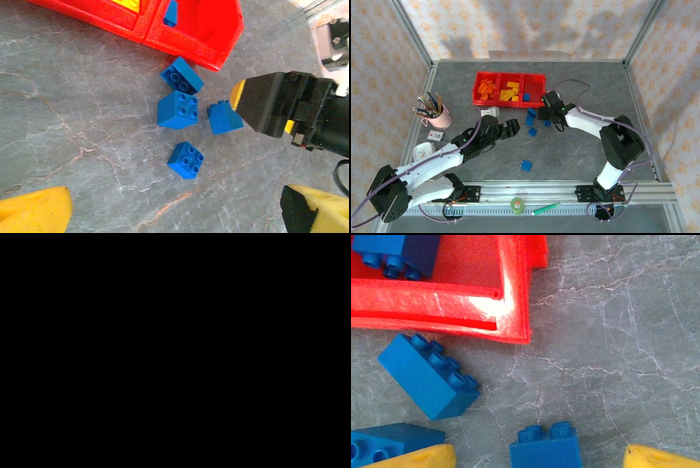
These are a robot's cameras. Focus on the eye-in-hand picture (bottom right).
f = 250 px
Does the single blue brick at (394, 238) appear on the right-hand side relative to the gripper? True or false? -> false
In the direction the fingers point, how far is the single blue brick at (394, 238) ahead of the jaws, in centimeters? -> about 8.6 centimeters
